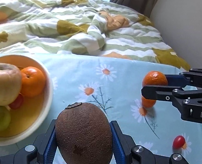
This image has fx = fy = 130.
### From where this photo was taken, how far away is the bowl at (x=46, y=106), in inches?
The camera is 8.2 inches from the bowl at (x=46, y=106).

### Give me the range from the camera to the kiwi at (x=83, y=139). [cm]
Somewhere near 8.9 centimeters.

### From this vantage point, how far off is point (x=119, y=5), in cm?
Maybe 114.7 centimeters.

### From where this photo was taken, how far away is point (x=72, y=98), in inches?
Depth: 10.7 inches.

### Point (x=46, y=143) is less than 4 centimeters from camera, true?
No.

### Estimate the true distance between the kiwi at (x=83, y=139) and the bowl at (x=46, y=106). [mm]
Roughly 144 millimeters.

